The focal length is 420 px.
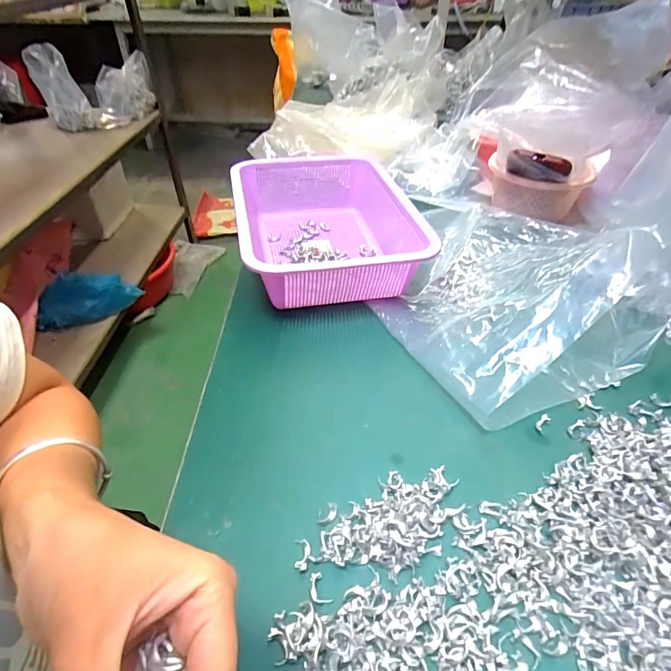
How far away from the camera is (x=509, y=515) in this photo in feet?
1.064

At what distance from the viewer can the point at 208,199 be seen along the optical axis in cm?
214.2

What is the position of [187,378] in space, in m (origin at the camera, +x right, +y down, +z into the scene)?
(-0.467, 0.136, 1.324)

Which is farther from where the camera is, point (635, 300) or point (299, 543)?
point (635, 300)

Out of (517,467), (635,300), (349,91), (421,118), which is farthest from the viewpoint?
(349,91)

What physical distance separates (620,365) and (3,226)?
135.6 centimetres

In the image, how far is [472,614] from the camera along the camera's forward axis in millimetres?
274

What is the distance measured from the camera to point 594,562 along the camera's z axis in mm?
294

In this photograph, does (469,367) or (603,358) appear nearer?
(469,367)

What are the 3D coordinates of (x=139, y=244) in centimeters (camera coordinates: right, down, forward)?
(-74.9, -34.7, 160.3)

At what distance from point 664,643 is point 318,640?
0.684 feet

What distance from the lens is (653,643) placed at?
259 mm

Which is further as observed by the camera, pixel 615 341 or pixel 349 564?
pixel 615 341

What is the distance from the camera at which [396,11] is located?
1.031 meters

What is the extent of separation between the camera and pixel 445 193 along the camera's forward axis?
2.407 feet

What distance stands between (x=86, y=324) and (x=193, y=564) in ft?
4.048

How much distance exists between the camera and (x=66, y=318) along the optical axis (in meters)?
1.183

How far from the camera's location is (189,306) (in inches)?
62.45

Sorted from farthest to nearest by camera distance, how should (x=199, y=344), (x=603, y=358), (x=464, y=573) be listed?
(x=199, y=344), (x=603, y=358), (x=464, y=573)

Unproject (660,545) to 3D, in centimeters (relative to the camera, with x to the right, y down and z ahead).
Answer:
(22.5, 14.6, 29.7)

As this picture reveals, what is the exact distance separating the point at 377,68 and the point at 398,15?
131 millimetres

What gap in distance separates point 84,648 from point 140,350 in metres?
1.400

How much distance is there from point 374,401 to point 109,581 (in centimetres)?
28.1
